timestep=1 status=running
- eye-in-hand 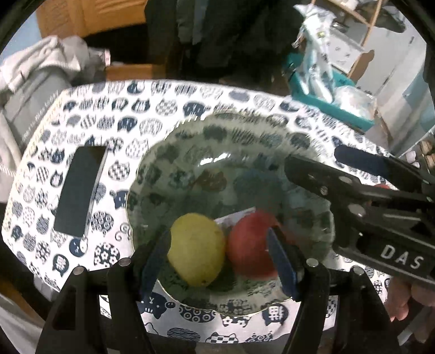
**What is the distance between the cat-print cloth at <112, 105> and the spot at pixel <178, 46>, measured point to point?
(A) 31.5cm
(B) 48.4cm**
A

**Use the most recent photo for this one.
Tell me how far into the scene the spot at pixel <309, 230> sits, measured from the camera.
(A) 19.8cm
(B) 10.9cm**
A

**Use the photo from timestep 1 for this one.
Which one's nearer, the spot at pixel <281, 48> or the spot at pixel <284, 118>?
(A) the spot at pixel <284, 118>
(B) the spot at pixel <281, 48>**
A

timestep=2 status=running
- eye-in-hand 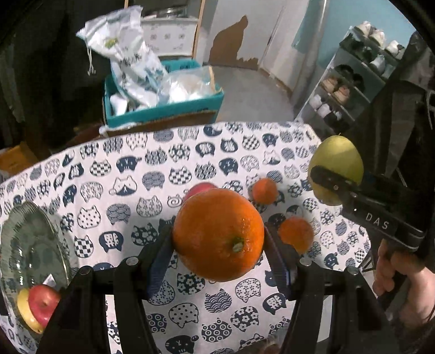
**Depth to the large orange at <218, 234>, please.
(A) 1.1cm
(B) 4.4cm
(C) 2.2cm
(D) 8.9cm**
D

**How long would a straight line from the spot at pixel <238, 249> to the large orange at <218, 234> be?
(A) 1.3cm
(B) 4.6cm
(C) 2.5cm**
A

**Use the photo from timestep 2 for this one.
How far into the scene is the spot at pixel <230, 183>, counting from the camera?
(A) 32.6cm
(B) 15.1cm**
A

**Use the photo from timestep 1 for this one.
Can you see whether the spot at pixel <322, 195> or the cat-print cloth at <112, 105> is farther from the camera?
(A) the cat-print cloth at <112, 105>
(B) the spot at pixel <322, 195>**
A

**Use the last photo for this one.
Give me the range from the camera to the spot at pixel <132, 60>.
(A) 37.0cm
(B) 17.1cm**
A

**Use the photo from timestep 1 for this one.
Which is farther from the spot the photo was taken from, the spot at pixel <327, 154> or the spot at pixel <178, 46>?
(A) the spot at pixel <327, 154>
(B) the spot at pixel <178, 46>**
B

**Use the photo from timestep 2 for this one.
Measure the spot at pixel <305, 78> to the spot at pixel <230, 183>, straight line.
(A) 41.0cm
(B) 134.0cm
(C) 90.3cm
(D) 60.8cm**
B

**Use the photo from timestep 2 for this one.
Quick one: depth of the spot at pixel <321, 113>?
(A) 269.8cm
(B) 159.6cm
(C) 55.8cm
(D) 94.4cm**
D

